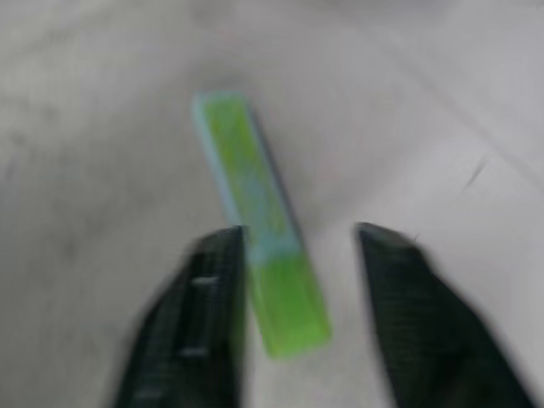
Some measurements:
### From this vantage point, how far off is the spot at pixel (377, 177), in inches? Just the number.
6.7

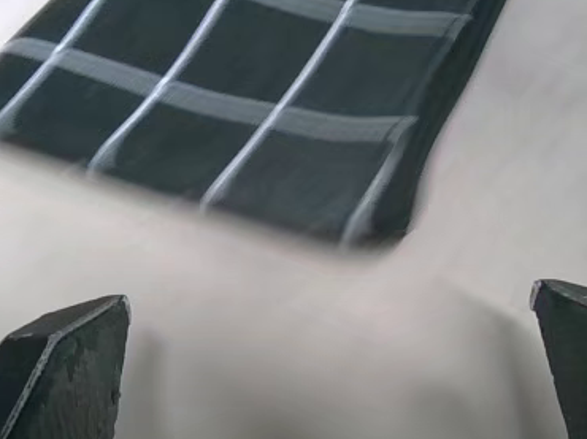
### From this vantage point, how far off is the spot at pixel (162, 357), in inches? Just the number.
4.5

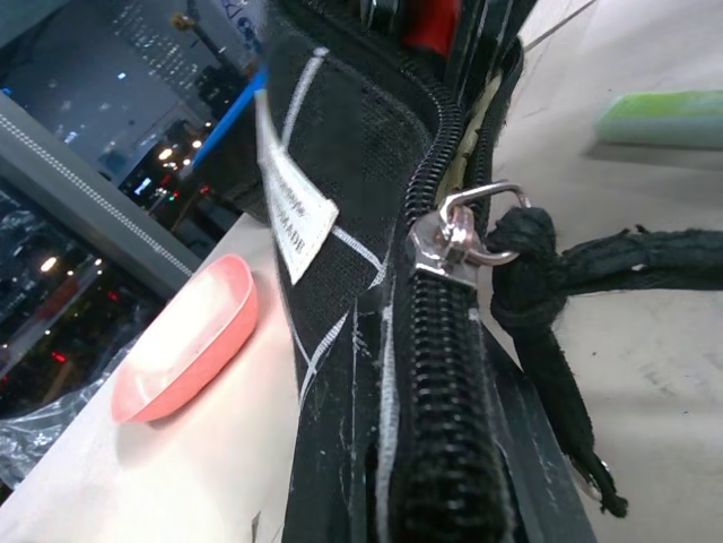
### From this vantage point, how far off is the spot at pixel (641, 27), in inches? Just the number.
11.1

